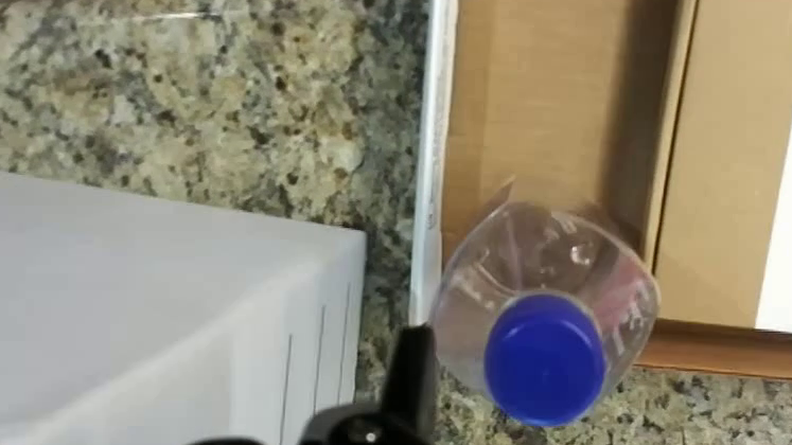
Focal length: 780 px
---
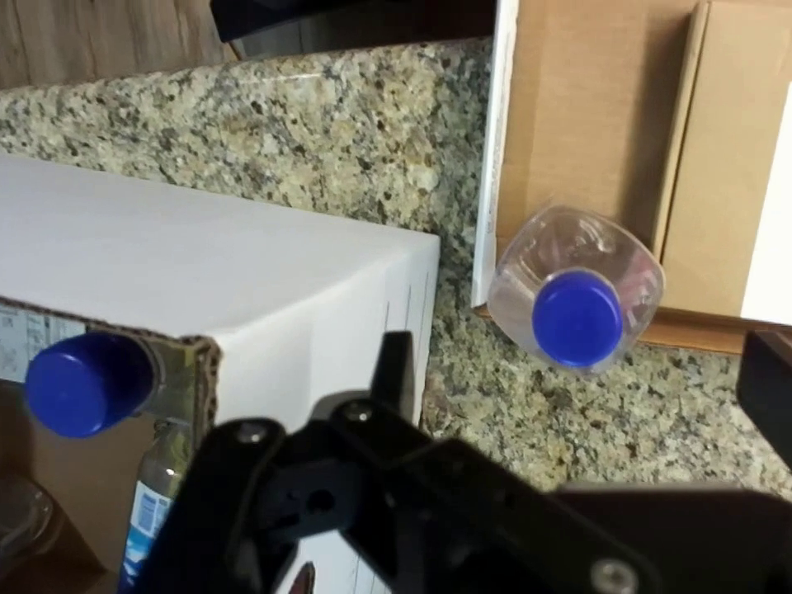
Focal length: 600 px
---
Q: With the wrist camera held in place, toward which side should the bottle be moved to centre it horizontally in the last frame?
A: left
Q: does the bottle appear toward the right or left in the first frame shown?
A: right
